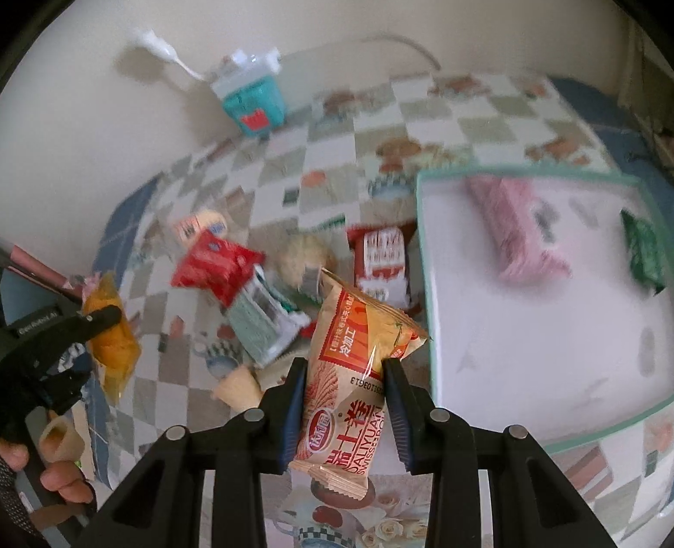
Prompt: Distance of the red packet near (219, 266) from the lens?
1) 146 millimeters
2) 400 millimeters
3) 242 millimeters
Response: 3

Prompt: checking depth order, the white tray near (533, 336) or the bench near (429, 115) nearer the camera?
1) the bench
2) the white tray
Response: 2

Prompt: What's nearer the camera in this picture, the spot at (191, 254) or the spot at (298, 135)?
1) the spot at (191, 254)
2) the spot at (298, 135)
Response: 1

Prompt: Depth of the teal box near (251, 104) from the viewer?
1) 170 millimeters
2) 331 millimeters
Response: 2

Prompt: What's the camera's distance to the orange swiss-roll packet near (351, 371)?
1) 101 millimeters
2) 54 millimeters
Response: 1

Prompt: What distance is there between the red packet near (219, 266) and the spot at (298, 135)?
1) 71 millimeters
2) 230 millimeters
3) 128 millimeters
Response: 2

Prompt: the pink packet near (517, 225) vs the spot at (358, 480), which is further away
1) the spot at (358, 480)
2) the pink packet near (517, 225)
Response: 2

